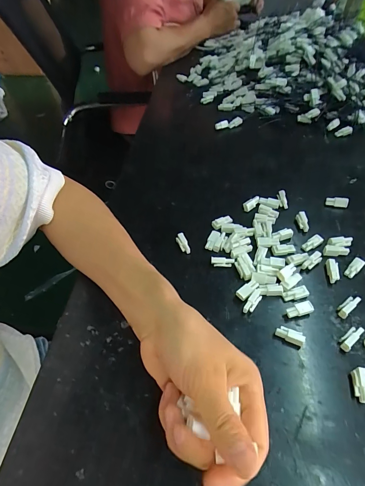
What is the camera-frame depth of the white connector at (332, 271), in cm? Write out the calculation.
Edges: (330, 258), (334, 283)
Actual size parallel to the image plane: about 2.7 cm
Size in the image = sqrt((334 - 330)^2 + (283 - 258)^2) = 25 px
Focal length: about 290 px
Distance = focal length * actual size / size in the image = 290 * 2.7 / 25 = 31.3 cm
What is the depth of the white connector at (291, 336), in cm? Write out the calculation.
Edges: (275, 330), (305, 342)
Actual size parallel to the image plane: about 2.9 cm
Size in the image = sqrt((305 - 275)^2 + (342 - 330)^2) = 32 px
Distance = focal length * actual size / size in the image = 290 * 2.9 / 32 = 26.3 cm
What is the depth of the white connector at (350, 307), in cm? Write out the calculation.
Edges: (358, 296), (339, 317)
Actual size parallel to the image plane: about 2.7 cm
Size in the image = sqrt((358 - 339)^2 + (317 - 296)^2) = 28 px
Distance = focal length * actual size / size in the image = 290 * 2.7 / 28 = 28.0 cm
